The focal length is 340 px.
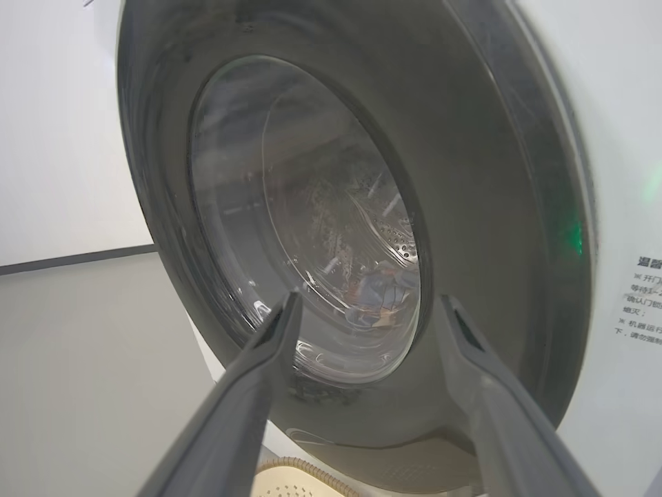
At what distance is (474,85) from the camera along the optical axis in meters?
0.121

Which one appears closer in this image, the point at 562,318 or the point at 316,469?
the point at 562,318

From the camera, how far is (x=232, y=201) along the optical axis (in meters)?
0.385

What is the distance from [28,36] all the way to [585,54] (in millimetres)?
1669

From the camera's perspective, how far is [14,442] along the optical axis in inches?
27.18

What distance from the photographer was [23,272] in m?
1.566

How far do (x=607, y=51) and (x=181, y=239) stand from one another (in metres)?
0.403

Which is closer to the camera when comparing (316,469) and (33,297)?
(316,469)

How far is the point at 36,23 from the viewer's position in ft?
3.779

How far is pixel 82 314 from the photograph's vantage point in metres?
1.153

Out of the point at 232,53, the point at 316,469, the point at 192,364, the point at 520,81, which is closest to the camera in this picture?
the point at 520,81

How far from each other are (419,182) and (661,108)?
3.94 inches

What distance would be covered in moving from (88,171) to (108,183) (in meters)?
0.084

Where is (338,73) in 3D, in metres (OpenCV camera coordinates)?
(0.005, -0.090, 0.173)

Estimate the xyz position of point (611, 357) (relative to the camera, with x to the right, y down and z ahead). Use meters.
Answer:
(0.148, 0.058, 0.162)

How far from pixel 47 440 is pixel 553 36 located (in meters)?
0.979

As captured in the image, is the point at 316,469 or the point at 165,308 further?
the point at 165,308

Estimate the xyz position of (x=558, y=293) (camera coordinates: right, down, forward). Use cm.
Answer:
(9.5, 1.9, 13.1)

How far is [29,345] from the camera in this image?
3.342 feet

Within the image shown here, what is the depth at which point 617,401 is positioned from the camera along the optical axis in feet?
0.550

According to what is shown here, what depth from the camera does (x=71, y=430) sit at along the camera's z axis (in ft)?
2.311

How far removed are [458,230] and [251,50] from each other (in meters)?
0.178

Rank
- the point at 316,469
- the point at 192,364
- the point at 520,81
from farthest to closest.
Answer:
1. the point at 192,364
2. the point at 316,469
3. the point at 520,81
